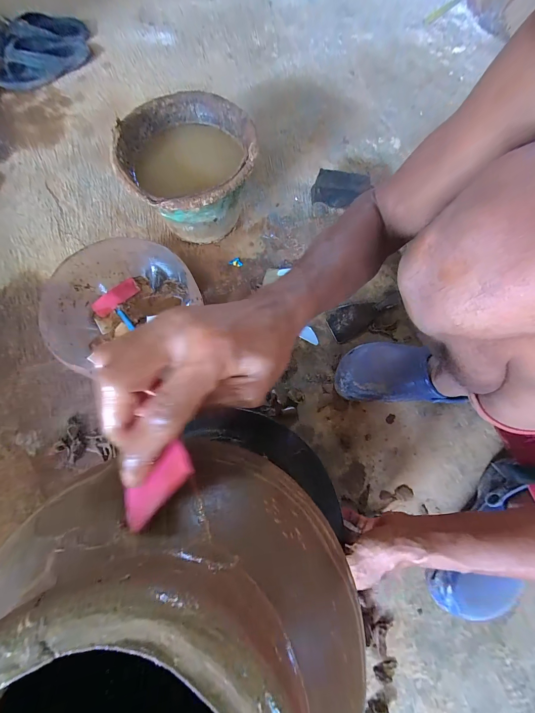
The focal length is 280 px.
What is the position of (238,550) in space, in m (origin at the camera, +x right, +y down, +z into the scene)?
(-0.015, 0.103, 0.151)

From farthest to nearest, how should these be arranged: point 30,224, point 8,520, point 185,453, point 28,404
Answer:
point 30,224
point 28,404
point 8,520
point 185,453

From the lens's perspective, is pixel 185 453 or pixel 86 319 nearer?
pixel 185 453

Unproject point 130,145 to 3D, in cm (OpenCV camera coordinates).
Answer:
(-25.1, -38.8, 52.1)

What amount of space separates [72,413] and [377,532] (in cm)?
53.9

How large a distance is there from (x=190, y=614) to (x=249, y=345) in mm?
125

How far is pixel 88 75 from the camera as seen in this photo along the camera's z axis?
31.45 inches

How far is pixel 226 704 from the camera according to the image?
9.5 cm

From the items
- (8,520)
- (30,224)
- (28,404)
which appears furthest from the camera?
(30,224)

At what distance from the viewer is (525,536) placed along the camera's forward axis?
284mm

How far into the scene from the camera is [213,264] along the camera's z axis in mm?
605

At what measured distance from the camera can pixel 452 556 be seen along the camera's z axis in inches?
12.13

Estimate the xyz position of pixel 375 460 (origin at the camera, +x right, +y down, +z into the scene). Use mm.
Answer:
(192, 184, 503)

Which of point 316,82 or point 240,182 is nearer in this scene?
point 240,182

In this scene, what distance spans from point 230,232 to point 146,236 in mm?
189

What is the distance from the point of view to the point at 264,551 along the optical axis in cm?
15.5

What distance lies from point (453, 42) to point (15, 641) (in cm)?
136.6

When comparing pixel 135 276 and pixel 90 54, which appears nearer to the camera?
pixel 135 276

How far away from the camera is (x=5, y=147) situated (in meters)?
0.715

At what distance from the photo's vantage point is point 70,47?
799 millimetres

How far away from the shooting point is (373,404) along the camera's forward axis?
52.9 centimetres

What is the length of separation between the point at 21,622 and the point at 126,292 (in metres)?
0.547

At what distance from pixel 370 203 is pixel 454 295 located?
21.1cm
